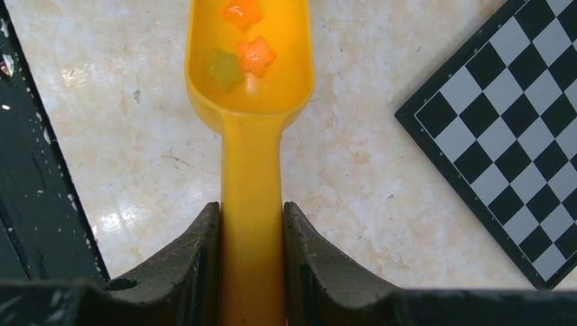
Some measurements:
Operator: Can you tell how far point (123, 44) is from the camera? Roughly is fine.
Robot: 318 mm
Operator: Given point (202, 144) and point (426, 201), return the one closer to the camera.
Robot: point (202, 144)
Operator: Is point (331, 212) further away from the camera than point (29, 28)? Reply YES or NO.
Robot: YES
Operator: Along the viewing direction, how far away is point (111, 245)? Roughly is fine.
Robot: 352 mm
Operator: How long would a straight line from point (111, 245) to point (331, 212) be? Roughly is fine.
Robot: 223 mm
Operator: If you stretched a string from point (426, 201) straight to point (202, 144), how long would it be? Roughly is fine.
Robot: 256 mm
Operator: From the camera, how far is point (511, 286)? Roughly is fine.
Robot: 492 mm
